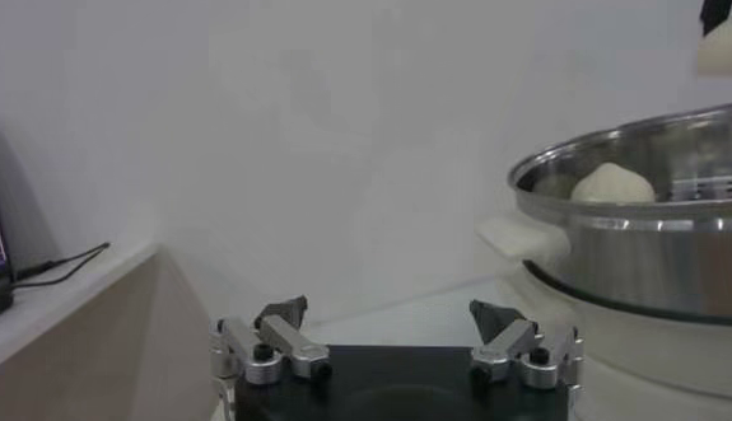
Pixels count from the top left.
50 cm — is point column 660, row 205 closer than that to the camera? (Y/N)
Y

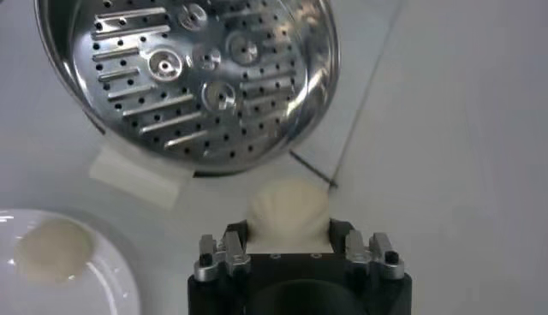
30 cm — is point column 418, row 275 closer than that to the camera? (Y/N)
N

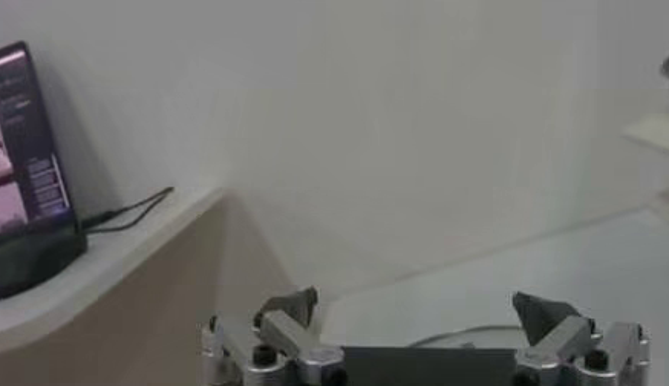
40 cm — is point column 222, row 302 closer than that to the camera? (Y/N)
N

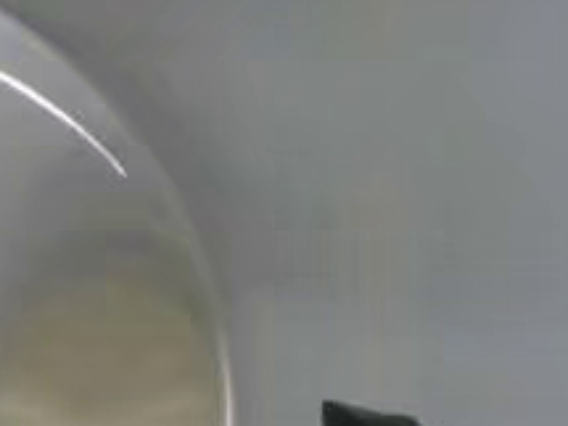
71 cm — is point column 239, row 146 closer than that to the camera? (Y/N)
Y

